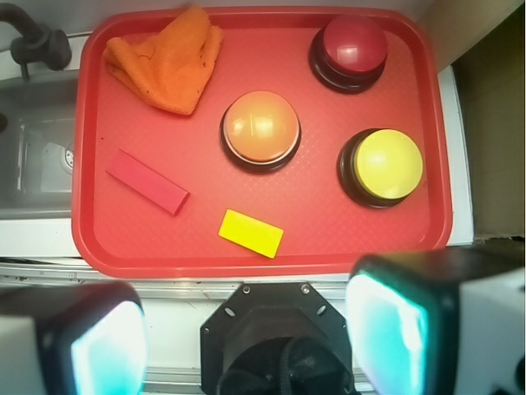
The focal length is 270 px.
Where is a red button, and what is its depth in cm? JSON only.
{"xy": [348, 51], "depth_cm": 31.1}
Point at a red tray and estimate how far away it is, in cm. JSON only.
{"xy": [415, 234], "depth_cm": 32.2}
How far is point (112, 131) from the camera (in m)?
0.327
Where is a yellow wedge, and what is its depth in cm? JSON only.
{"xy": [251, 232], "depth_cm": 31.1}
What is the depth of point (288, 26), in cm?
34.3
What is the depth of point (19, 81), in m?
0.334
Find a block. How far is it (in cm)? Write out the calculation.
Pixel: (147, 181)
Edge pixels: (113, 159), (181, 205)
Span in pixels = sqrt((181 - 113)^2 + (205 - 159)^2) = 82 px
Physical span ≈ 10.0 cm
Distance = focal length * physical span / span in pixels = 270 * 10.0 / 82 = 32.9 cm
